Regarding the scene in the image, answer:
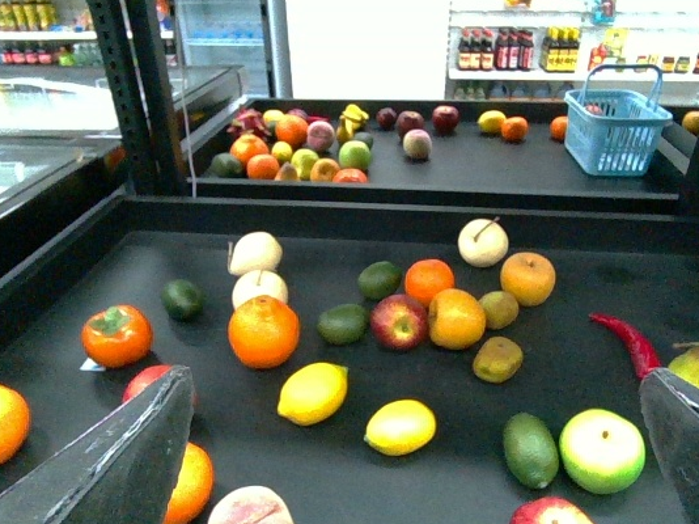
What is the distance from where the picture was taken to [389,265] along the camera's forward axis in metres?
0.872

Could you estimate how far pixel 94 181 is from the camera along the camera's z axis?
42.42 inches

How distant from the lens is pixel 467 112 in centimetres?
183.1

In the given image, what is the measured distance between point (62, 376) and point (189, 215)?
1.422ft

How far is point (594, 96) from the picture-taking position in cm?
150.8

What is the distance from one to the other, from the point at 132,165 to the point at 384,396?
28.24 inches

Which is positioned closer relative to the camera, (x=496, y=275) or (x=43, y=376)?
(x=43, y=376)

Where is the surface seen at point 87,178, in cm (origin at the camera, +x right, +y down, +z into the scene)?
(-52.2, -16.6, 105.6)

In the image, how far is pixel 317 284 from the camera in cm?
90.7

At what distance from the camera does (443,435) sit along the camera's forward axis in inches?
24.09

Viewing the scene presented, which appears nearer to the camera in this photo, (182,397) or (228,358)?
(182,397)

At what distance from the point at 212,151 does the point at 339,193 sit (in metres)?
0.522

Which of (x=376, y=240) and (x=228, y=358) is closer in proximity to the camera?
(x=228, y=358)

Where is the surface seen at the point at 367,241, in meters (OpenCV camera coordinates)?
(0.036, -0.040, 1.036)

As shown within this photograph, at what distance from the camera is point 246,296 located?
2.525 ft

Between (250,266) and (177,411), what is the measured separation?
0.809 meters

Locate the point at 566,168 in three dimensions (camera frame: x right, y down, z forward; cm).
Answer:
(59.7, -25.8, 141.1)

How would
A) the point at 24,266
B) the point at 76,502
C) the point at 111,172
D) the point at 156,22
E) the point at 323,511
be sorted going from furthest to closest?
the point at 111,172 > the point at 156,22 > the point at 24,266 > the point at 323,511 > the point at 76,502

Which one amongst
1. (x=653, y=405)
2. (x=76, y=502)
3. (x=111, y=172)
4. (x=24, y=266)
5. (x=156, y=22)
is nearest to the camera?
(x=76, y=502)

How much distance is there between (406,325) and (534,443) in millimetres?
235

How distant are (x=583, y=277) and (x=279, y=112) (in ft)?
3.923

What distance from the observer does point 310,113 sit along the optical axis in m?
1.885

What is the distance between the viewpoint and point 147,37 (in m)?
0.952
